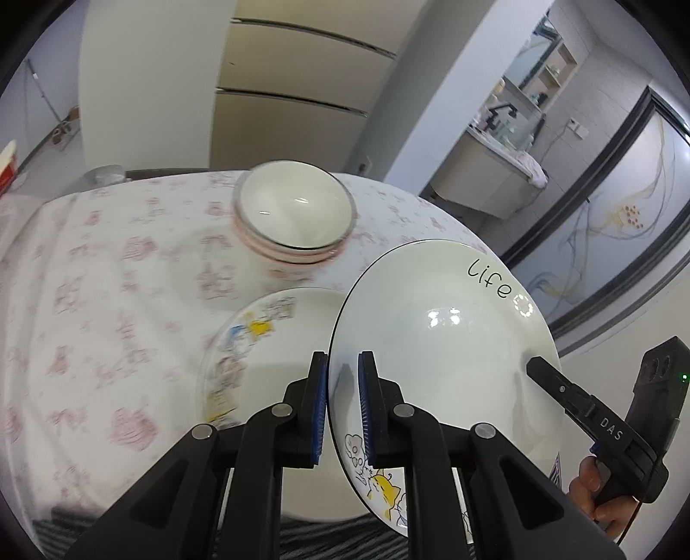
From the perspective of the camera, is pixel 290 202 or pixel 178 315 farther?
pixel 290 202

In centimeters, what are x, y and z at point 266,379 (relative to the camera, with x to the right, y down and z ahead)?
(-6.9, 7.8, 21.5)

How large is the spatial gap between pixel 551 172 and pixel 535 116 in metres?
0.44

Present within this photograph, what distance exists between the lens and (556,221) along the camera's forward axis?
135.8cm

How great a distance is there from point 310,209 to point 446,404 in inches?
9.21

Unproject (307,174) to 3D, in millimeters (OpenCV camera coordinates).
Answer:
(-42, -129, 273)

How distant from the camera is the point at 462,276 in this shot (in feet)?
0.65

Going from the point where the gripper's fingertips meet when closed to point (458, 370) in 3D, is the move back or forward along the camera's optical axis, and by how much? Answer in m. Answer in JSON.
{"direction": "forward", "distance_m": 0.045}

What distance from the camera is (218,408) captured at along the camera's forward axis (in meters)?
0.17

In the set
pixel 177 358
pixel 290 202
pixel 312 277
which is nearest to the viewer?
pixel 177 358

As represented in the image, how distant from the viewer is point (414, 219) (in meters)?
0.46

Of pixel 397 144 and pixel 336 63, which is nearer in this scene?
pixel 336 63

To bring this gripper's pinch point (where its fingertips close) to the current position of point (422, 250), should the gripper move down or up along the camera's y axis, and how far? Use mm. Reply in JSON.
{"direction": "up", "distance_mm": 64}

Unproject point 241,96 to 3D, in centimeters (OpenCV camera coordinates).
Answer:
(-32.2, -60.6, 61.4)

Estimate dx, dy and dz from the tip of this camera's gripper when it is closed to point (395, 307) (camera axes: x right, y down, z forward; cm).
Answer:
(3.3, -2.4, 4.2)

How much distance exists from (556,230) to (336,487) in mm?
2009

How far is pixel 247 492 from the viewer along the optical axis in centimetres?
4.5

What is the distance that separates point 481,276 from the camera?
0.20 metres

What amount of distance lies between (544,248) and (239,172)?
196.1 centimetres

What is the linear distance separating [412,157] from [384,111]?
331 millimetres

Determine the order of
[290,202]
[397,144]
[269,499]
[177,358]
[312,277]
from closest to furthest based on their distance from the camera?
[269,499], [177,358], [290,202], [312,277], [397,144]

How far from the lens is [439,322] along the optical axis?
0.19 metres

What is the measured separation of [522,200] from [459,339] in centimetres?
174.9

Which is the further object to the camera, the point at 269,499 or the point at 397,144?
the point at 397,144

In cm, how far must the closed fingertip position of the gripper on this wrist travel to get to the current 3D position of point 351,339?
1.1

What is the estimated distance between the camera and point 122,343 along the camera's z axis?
0.18 m

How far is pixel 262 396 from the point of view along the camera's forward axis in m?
0.20
